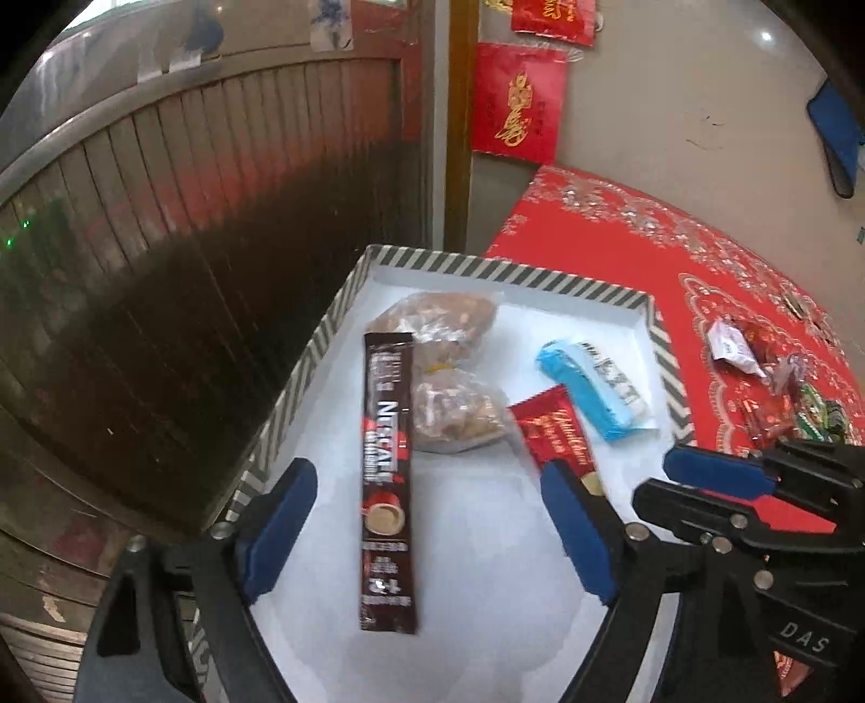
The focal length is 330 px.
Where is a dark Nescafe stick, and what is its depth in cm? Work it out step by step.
Pixel: (387, 481)
Endpoints: (361, 482), (410, 482)
Size in the image = 410 − 361 = 49 px
Actual size ≈ 2.2 cm
Depth = focal length × actual size / size in the image = 330 × 2.2 / 49 = 14.8 cm
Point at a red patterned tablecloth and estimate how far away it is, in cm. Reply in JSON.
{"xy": [621, 227], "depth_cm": 36.3}
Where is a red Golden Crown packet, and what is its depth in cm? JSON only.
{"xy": [557, 435], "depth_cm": 15.0}
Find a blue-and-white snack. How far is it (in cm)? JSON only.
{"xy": [592, 387], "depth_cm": 17.3}
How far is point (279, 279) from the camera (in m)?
0.340
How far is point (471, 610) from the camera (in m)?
0.122
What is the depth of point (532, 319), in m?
0.233
